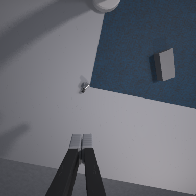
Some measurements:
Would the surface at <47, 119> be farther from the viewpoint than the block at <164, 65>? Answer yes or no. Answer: yes
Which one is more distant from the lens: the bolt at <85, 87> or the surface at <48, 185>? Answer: The surface at <48, 185>, it's more distant.
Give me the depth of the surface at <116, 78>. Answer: That's 36.1 centimetres.
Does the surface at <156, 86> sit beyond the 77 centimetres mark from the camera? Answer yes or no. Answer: no
